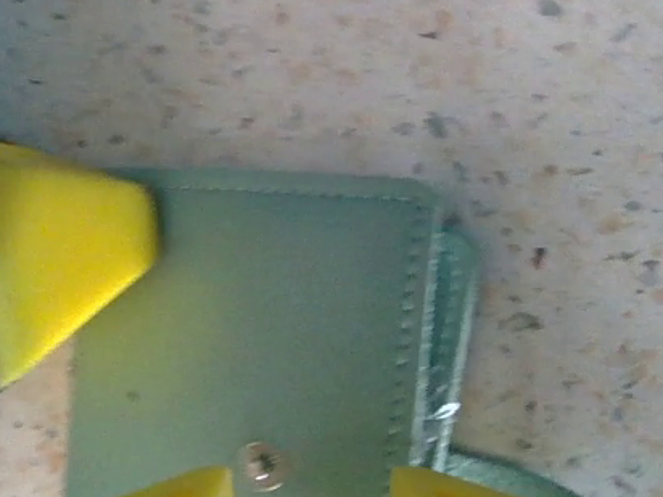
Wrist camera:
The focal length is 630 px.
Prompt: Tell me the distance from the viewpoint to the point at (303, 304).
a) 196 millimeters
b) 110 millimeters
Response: b

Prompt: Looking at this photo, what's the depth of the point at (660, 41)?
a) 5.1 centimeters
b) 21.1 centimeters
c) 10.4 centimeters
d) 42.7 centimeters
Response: c

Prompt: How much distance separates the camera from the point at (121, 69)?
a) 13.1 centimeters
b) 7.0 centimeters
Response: a

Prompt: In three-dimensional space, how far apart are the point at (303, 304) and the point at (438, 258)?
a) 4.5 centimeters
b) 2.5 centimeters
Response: b

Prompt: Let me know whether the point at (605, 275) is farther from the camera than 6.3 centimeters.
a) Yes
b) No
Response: a

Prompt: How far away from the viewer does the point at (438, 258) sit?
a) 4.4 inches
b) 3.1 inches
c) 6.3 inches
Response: a

